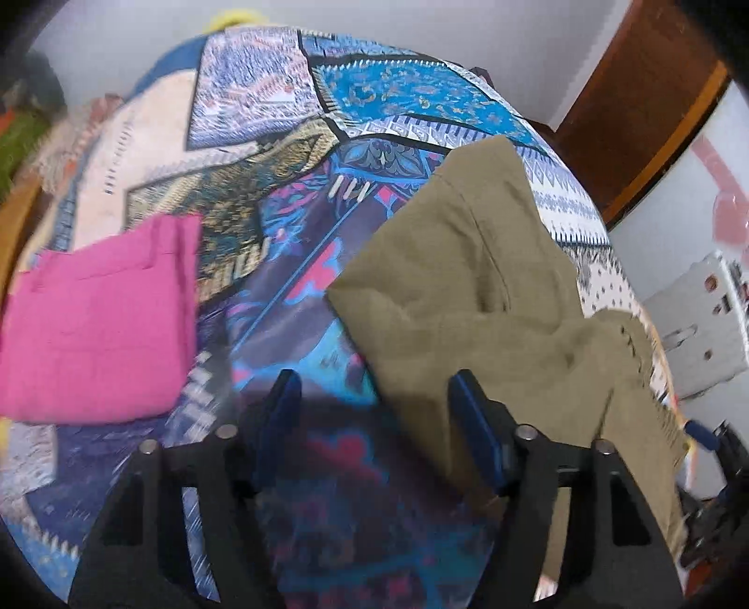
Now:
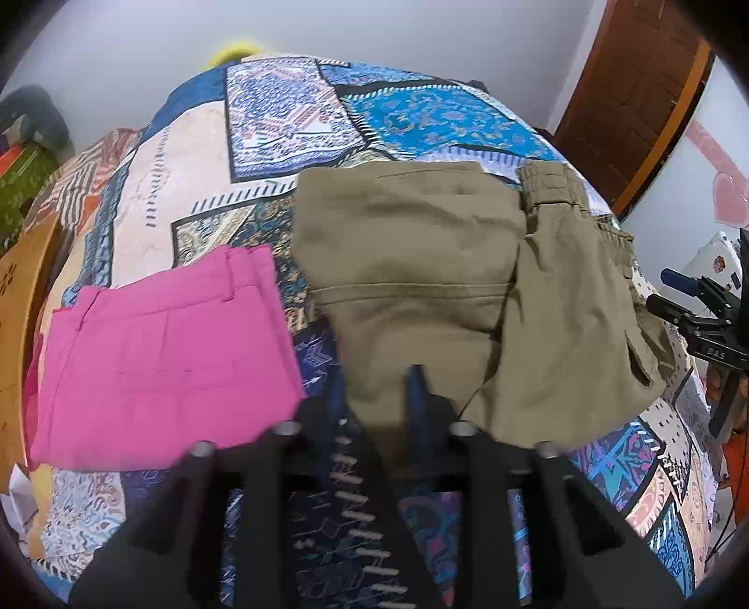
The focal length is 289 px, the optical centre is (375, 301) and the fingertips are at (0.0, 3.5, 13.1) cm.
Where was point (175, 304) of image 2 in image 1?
[106, 270]
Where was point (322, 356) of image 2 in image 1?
[216, 328]
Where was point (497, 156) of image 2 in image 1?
[456, 129]
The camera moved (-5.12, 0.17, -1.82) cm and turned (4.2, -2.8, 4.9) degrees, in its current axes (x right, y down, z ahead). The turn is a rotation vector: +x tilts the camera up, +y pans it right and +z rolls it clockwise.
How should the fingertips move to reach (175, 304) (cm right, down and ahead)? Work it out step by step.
Match in image 1: (106, 270)
Lens distortion: too large to triangulate
Depth by eye ≈ 17.7 cm
Right of the camera ≈ -14.9 cm
Down from the camera ≈ 0.2 cm
From the fingertips = (right, down, depth) − fingertips = (-14.9, 0.2, 17.7) − (0.0, 3.5, 13.1) = (-14.9, -3.3, 4.6) cm
Between the fingers? no
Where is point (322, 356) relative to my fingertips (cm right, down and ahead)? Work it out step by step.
Match in image 1: (216, 328)
Lens distortion: too large to triangulate
Depth by eye ≈ 17.1 cm
Right of the camera = (x − centre x) × depth ÷ focal length = (322 − 375) × 17.1 ÷ 289 = -3.1 cm
Down from the camera = (y − centre y) × depth ÷ focal length = (356 − 301) × 17.1 ÷ 289 = 3.3 cm
From the fingertips = (right, down, depth) − fingertips = (-3.1, 3.3, 17.1) − (0.0, 3.5, 13.1) = (-3.1, -0.2, 4.0) cm
Between the fingers? no
